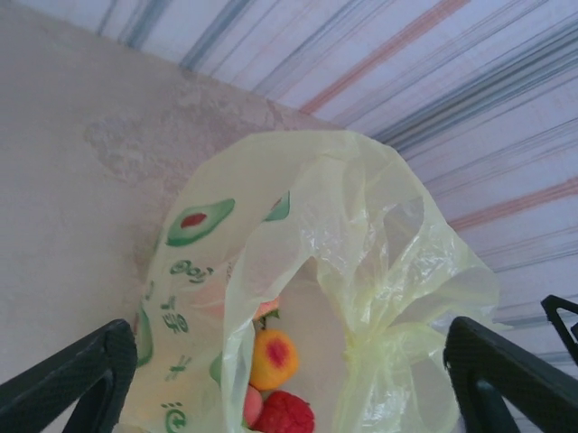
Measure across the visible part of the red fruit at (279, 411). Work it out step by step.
Physical span ≈ 5.7 cm
Opposite edges: (261, 411), (312, 411)
Span in the image = 312 - 261 = 51 px
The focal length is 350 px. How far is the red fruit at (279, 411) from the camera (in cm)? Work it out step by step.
Depth = focal length · physical span / span in the image = 350 · 5.7 / 51 = 39.1 cm
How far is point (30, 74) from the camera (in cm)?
35.1
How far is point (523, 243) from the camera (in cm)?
69.9
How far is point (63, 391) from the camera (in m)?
0.073
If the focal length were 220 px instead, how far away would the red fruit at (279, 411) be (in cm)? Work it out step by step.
Depth = focal length · physical span / span in the image = 220 · 5.7 / 51 = 24.6 cm
